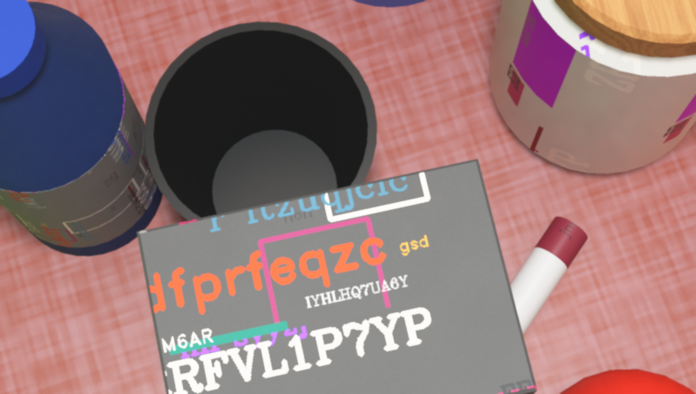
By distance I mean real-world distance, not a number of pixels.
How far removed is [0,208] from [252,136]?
0.323 ft

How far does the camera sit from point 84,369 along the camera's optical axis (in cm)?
48.8

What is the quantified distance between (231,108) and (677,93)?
15.9 centimetres

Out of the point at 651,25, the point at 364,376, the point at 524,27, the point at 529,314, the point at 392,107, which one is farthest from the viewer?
the point at 392,107

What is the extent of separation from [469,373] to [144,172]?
0.182 meters

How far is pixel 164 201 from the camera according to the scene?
0.504m

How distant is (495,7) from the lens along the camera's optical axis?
1.717ft

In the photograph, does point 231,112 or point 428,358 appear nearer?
point 428,358

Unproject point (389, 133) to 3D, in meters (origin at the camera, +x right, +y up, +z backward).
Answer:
(0.016, 0.024, -0.510)

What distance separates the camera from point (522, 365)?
0.322 meters

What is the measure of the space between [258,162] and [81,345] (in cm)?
9.4

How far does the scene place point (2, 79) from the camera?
359 mm

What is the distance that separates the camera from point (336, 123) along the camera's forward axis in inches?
18.66

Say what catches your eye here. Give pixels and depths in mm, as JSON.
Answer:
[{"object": "cup", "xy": [258, 121], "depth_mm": 499}]

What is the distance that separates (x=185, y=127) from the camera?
0.463m

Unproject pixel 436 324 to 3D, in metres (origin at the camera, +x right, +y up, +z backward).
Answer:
(0.021, -0.031, -0.324)

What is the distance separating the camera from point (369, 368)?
12.67 inches

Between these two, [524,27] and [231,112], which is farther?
[231,112]
